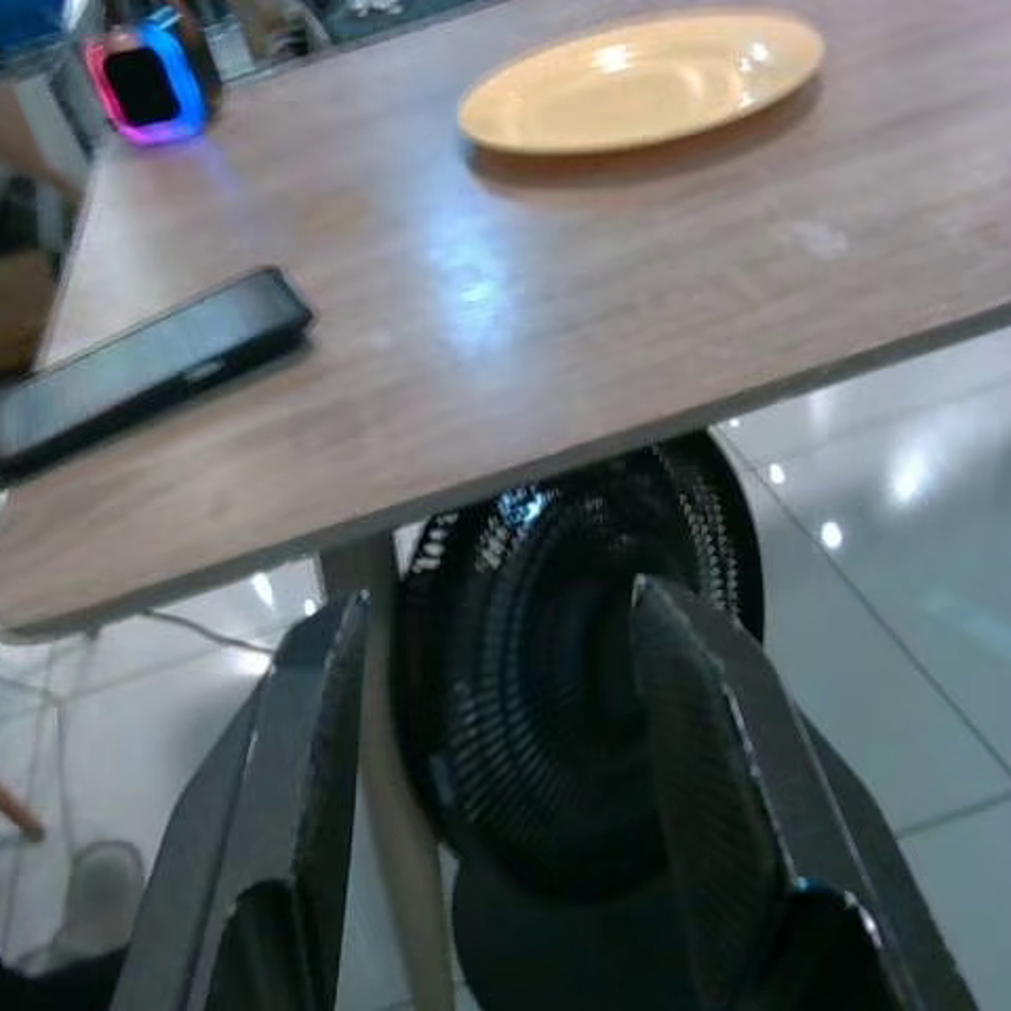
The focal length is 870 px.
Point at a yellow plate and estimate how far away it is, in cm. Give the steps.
Pixel: (679, 74)
Edge pixels: (461, 128), (821, 38)
Apparent size = sqrt((821 - 461)^2 + (128 - 38)^2) = 371 px
Physical size ≈ 20.4 cm
Distance = focal length * physical size / apparent size = 870 * 20.4 / 371 = 47.8 cm
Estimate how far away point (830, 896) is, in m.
0.064
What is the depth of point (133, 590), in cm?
29.1
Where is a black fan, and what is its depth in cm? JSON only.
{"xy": [519, 706], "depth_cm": 50.3}
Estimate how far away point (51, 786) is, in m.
1.115
